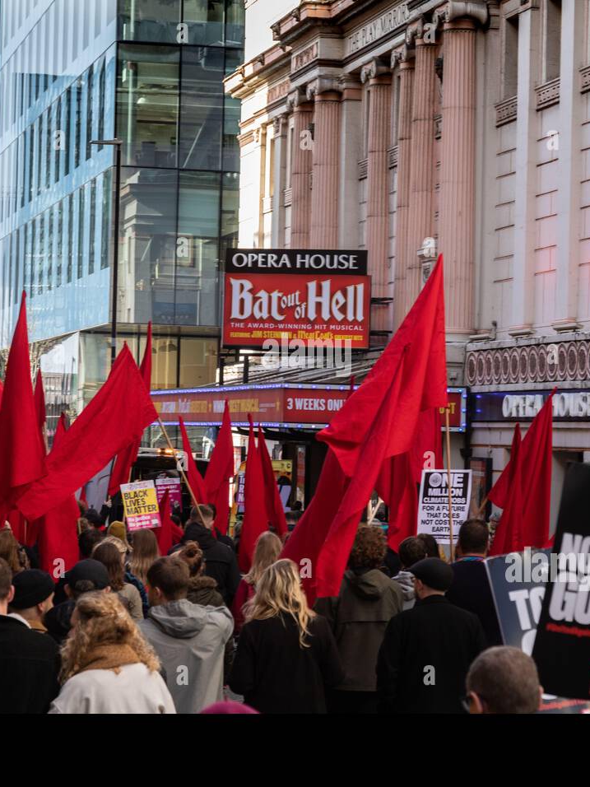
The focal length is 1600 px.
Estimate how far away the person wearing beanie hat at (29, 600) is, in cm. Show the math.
Opposite edges: (33, 568), (33, 629)
Real span ≈ 31.2 cm
Span in pixels = 629 − 568 = 61 px
Depth = focal length × real span / span in pixels = 1600 × 31.2 / 61 = 818.4 cm
